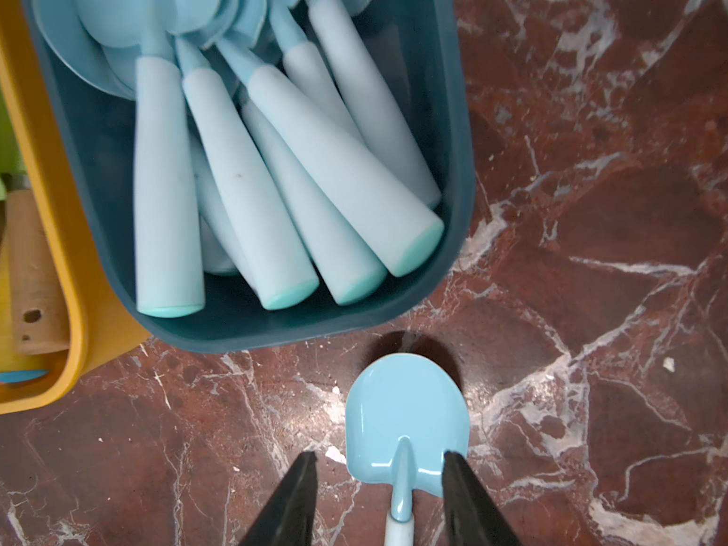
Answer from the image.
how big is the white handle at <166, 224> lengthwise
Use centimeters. 10.5
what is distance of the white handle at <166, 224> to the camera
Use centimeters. 13.5
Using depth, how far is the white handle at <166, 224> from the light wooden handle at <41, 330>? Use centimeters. 9.1
